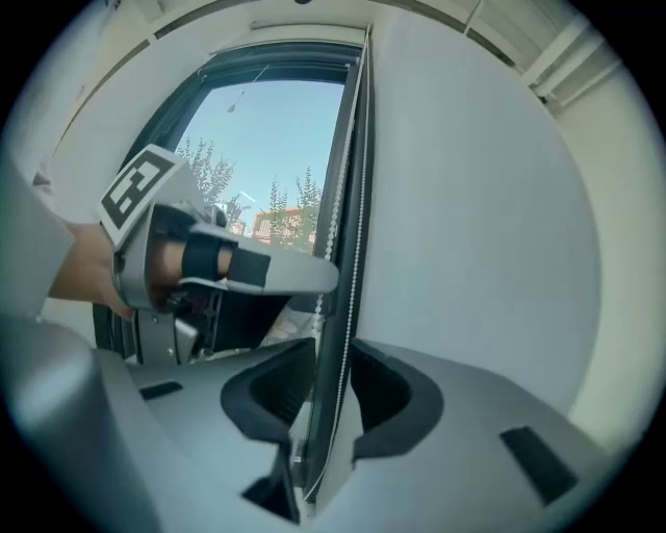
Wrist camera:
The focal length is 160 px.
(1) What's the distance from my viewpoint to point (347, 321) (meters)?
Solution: 0.227
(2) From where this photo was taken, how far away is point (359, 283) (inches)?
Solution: 8.9
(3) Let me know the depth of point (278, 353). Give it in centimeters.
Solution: 7.9
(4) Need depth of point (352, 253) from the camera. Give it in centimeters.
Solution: 23.1
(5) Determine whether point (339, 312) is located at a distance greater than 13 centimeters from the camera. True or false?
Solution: True
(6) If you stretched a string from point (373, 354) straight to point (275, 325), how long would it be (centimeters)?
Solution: 8.5
